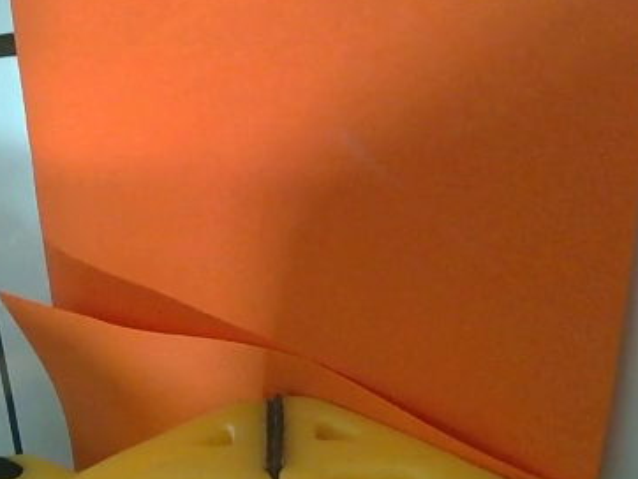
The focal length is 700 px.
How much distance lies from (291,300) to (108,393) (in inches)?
1.90

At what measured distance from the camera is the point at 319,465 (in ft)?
0.242

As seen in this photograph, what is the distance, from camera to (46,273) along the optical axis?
0.419 ft

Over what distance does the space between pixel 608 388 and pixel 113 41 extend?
0.075 metres

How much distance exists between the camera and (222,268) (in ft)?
0.311

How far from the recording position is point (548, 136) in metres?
0.064

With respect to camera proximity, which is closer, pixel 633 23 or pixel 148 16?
pixel 633 23

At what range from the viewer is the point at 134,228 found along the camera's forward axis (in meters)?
0.104

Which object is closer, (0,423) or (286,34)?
(286,34)

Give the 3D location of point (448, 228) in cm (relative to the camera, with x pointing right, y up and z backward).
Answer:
(1.3, 0.1, -7.2)

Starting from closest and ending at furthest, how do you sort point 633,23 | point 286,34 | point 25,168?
point 633,23
point 286,34
point 25,168

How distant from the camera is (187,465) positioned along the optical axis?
0.073 metres

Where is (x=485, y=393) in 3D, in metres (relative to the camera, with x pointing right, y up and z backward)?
(0.017, -0.016, -0.076)

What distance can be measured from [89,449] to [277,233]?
0.234 feet

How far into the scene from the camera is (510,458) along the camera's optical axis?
0.077 m

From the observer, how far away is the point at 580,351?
0.069m

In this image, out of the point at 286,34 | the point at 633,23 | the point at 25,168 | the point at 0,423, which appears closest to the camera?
the point at 633,23

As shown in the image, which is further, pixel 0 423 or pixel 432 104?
pixel 0 423

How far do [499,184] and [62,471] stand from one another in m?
0.094

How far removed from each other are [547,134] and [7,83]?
3.79 inches

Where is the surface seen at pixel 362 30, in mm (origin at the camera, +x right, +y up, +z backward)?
(4, 22, -72)

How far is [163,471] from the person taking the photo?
72 mm

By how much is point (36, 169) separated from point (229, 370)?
5.2 cm
